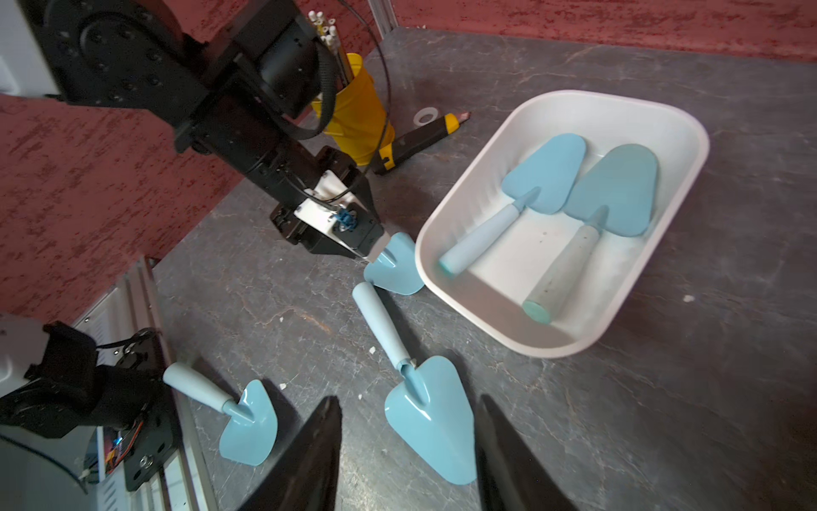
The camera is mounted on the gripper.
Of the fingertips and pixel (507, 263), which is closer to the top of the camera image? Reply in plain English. Pixel (507, 263) is closer to the top edge than the fingertips.
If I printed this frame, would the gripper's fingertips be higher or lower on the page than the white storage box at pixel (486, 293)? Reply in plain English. In the frame, the gripper's fingertips appear lower than the white storage box at pixel (486, 293).
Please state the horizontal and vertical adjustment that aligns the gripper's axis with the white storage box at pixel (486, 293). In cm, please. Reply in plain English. In the tool frame, pointing the fingers straight at the white storage box at pixel (486, 293) calls for a shift of 8.3cm to the right and 8.0cm down.
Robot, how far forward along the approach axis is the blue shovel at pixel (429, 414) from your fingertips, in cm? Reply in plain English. 9.7cm from the fingertips.
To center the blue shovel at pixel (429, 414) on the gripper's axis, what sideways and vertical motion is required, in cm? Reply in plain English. The sideways and vertical offset from the gripper's axis to the blue shovel at pixel (429, 414) is 2.1cm to the right and 13.6cm down.
